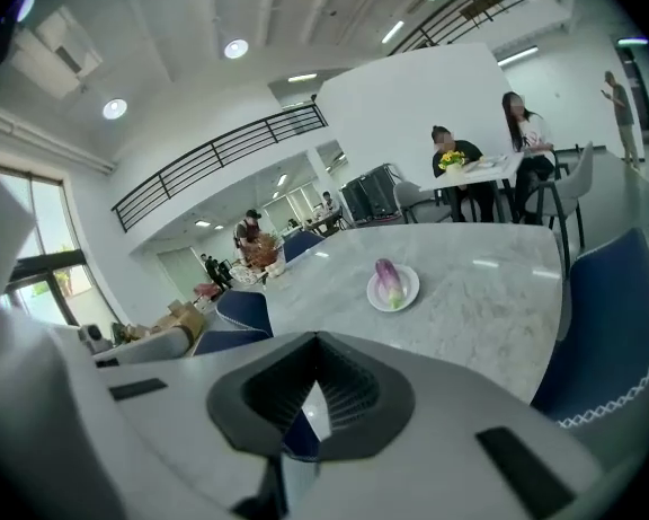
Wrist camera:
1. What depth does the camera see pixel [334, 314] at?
~1.4 ft
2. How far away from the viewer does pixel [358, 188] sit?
~11.5 ft
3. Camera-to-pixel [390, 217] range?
~10.1 ft
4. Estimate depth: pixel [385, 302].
~1.2 ft
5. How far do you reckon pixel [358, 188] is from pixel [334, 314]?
~11.8 ft
